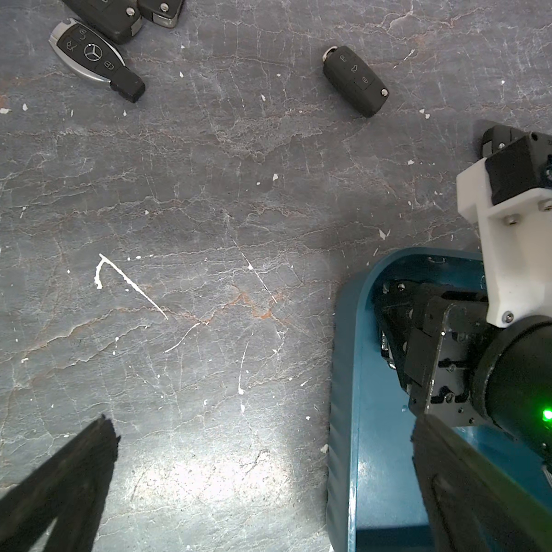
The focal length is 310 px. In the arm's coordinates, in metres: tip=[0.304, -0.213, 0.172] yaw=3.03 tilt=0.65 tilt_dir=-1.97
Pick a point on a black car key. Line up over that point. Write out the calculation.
Black car key: at (349, 73)
Spot straight below the gripper: (223, 363)
Gap right in the image ≈ 0.108 m
Gap up in the image ≈ 0.237 m
Image right, in the arm's axes = (cos(yaw), sin(yaw)) = (cos(3.03), sin(3.03)) = (-0.994, 0.111)
Image up, in the arm's axes = (-sin(yaw), cos(yaw)) = (-0.111, -0.994)
Move = gap right × image right + gap up × image up = 0.108 × (-0.994, 0.111) + 0.237 × (-0.111, -0.994) = (-0.134, -0.224) m
New position = tip + move = (0.304, -0.213) + (-0.134, -0.224) = (0.170, -0.437) m
Length of the move = √((-0.134)² + (-0.224)²) = 0.261 m
Lined up before moving (within 0.02 m)? 0.261 ≥ 0.02, so no
